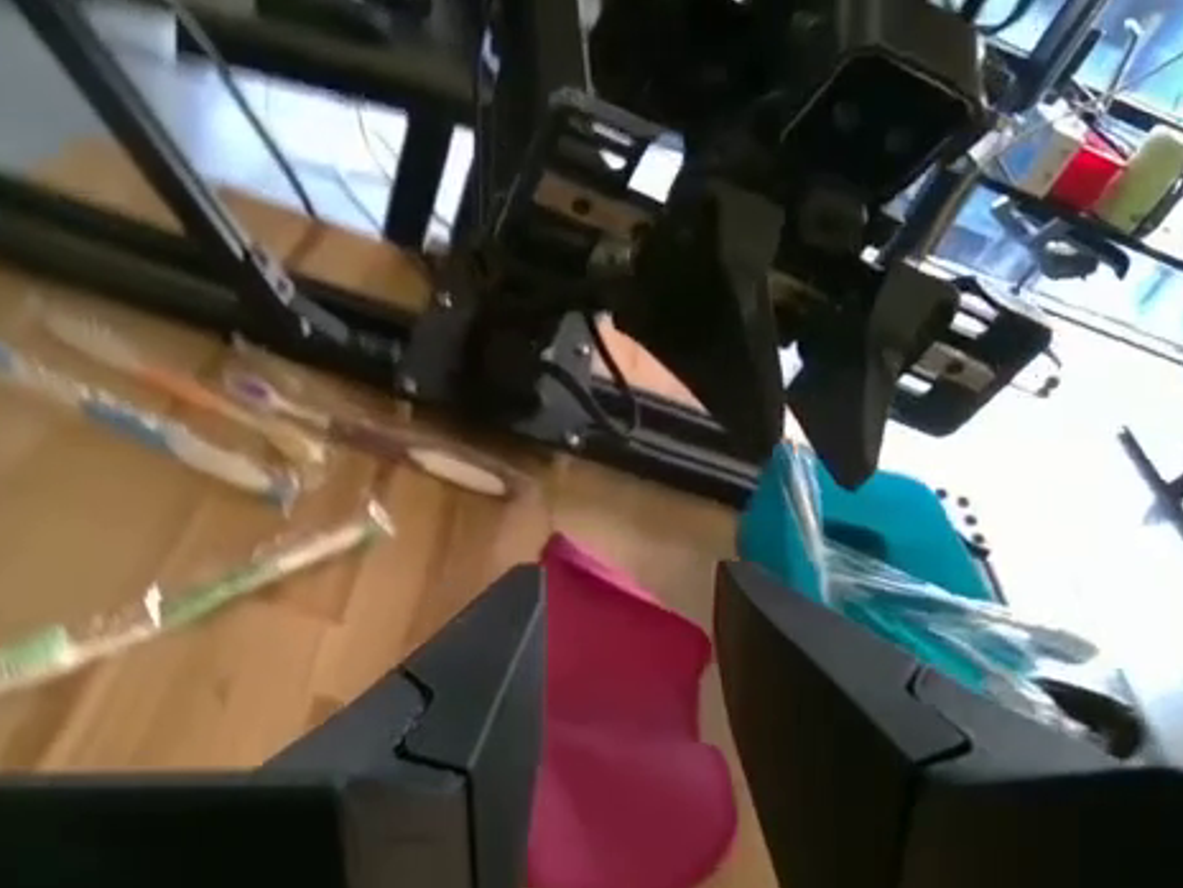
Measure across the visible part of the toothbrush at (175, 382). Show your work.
Real size ≈ 18.2 cm
Edges: (46, 316), (325, 459)
Apparent size = √((325 − 46)² + (459 − 316)²) = 314 px
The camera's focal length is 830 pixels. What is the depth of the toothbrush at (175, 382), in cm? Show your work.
Depth = focal length × real size / apparent size = 830 × 18.2 / 314 = 48.1 cm
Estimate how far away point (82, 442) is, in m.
0.419
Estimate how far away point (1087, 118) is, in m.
1.969
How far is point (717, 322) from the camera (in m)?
0.230
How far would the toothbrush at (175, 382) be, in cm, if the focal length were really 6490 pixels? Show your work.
Depth = focal length × real size / apparent size = 6490 × 18.2 / 314 = 376.2 cm
